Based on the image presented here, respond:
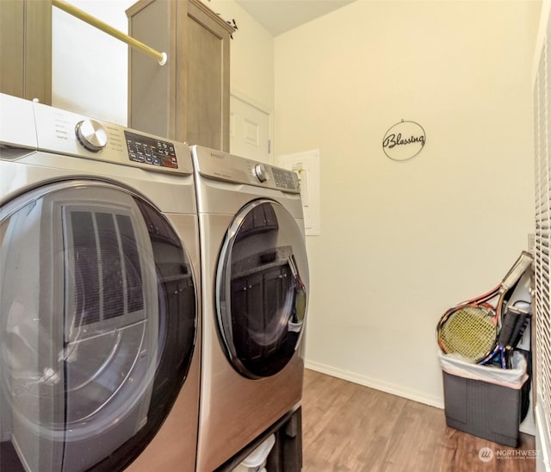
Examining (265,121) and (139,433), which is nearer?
(139,433)

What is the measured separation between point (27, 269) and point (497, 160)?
2.19 m

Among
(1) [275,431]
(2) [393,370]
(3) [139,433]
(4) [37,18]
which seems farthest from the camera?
(2) [393,370]

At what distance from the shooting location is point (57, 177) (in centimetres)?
57

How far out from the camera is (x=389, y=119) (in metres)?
2.14

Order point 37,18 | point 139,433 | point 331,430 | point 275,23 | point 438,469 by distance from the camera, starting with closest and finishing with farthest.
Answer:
point 139,433 < point 37,18 < point 438,469 < point 331,430 < point 275,23

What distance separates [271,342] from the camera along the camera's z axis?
1.04 m

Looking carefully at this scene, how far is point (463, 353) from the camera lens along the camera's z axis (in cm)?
175

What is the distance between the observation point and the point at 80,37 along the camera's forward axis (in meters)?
1.24

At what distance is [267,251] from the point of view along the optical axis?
1021mm

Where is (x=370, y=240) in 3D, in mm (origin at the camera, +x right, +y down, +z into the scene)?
(685, 34, 2219)

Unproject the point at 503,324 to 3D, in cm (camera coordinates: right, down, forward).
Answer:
(120, 47, 162)

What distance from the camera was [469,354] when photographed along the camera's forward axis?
1.73 meters

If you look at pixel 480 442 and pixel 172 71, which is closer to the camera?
pixel 172 71

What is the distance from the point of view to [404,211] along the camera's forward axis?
209 cm

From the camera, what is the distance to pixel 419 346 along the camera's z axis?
203 cm

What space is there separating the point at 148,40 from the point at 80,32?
255 millimetres

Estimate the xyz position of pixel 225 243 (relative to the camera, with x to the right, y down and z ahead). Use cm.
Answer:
(-14, 2, 85)

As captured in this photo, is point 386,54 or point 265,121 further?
point 265,121

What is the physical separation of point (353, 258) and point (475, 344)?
899 mm

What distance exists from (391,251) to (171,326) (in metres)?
1.76

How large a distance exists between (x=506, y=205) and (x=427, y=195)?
42 centimetres

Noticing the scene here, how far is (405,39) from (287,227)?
181cm
